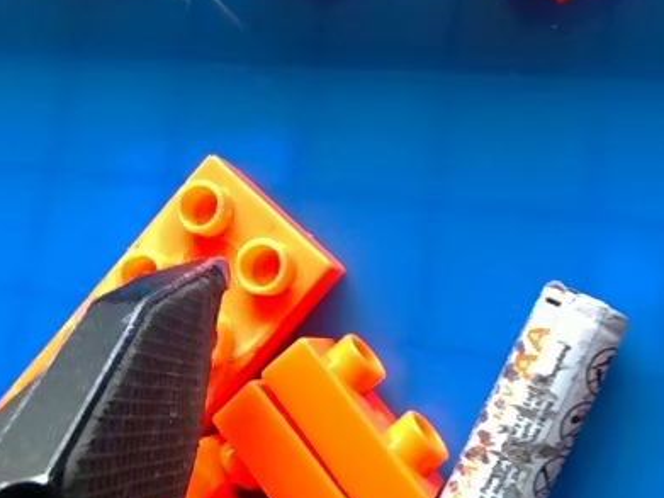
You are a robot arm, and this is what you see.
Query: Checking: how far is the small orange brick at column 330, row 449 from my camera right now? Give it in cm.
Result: around 10.2 cm
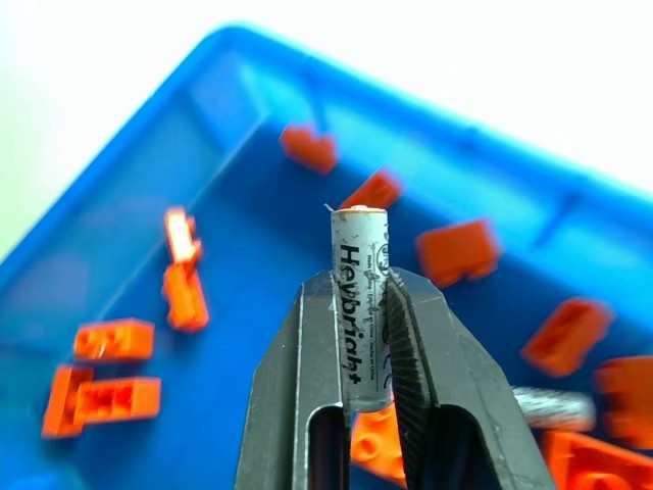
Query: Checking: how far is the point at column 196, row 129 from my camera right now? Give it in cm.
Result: around 21.5 cm
